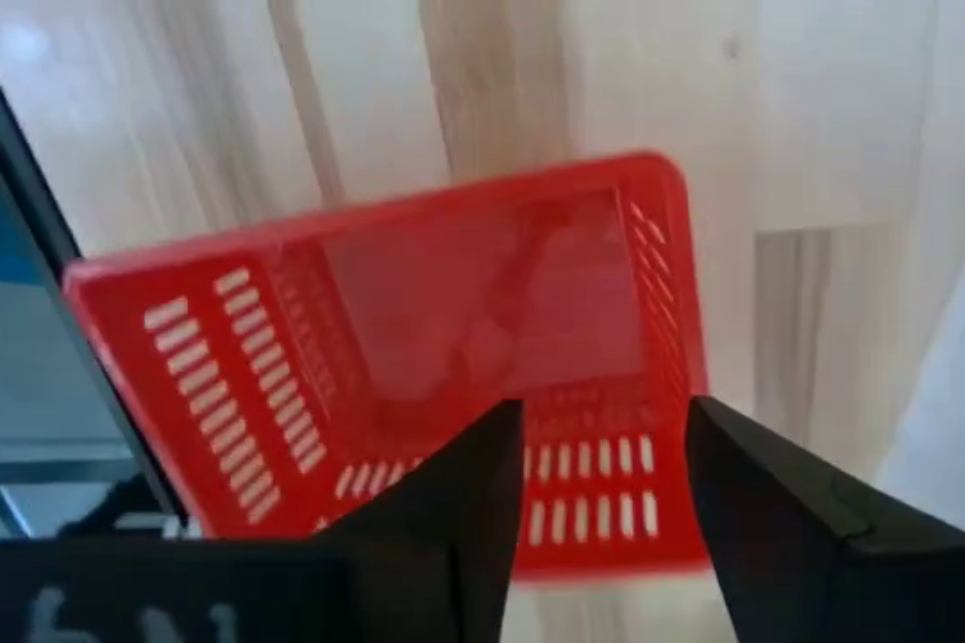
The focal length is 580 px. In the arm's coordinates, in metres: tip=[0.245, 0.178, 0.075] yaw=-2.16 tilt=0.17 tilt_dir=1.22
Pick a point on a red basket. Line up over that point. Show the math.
Red basket: at (313, 340)
Spot straight below the gripper: (630, 286)
Offset right in the image ≈ -0.109 m
Offset up in the image ≈ -0.024 m
Image right, in the arm's axes = (cos(yaw), sin(yaw)) = (cos(-2.16), sin(-2.16)) = (-0.556, -0.831)
Image up, in the arm's axes = (-sin(yaw), cos(yaw)) = (0.831, -0.556)
Move = offset right · image right + offset up · image up = -0.109 · (-0.556, -0.831) + (-0.024) · (0.831, -0.556) = (0.041, 0.104) m
Goal = tip + move = (0.245, 0.178) + (0.041, 0.104) = (0.286, 0.282) m
Length of the move = √(0.041² + 0.104²) = 0.112 m
Lined up before the move (within 0.02 m)? 0.112 ≥ 0.02, so no
